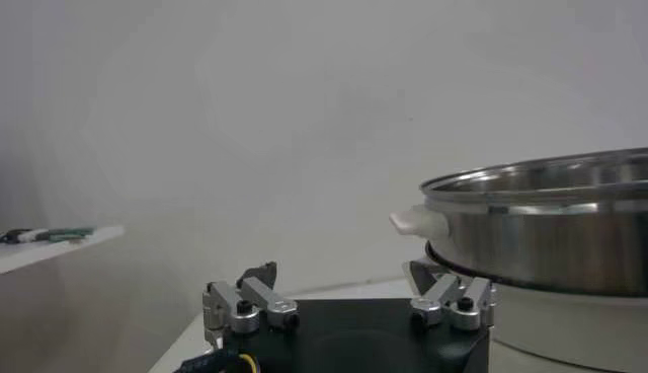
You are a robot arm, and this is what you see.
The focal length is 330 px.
Give me the range from the camera to the point at <149, 124>. Give it in millimeters.
About 673 millimeters.
Any idea how far the steamer near <548, 233> is from the point at <173, 35> (millimeters)?
About 707 millimeters apart.
At what distance from the camera does the steamer near <548, 233> appear (millimeters)?
231 millimeters or so.
If I drew a straight line from the point at <149, 124> to the point at <313, 238>, how long would it be (millimeters)?
Roughly 409 millimeters in a straight line.
Is the point at <486, 276> more than 400 millimeters from where the picture was taken? True or false?
False
Could you estimate how far the point at <53, 85> is from the camera (millimeters)?
I'd estimate 663 millimeters.
the camera and the point at <173, 35> more than 300 millimeters apart? True or false?
True
Let me check the distance from the point at <486, 276> to the point at <140, 125>. Give it in millimeters.
The distance is about 681 millimeters.
